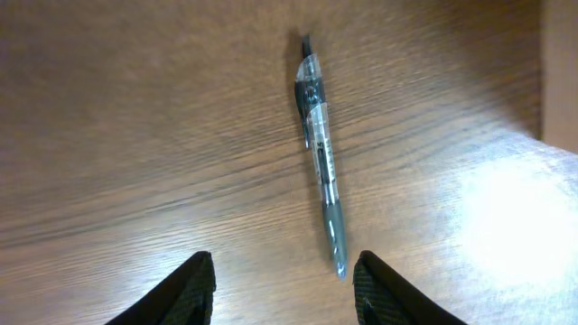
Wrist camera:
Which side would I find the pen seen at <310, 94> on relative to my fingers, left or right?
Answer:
right
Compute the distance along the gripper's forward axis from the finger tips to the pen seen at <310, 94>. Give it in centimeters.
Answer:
7.7
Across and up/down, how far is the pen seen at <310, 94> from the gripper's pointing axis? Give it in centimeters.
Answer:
right: 1.1 / up: 3.8
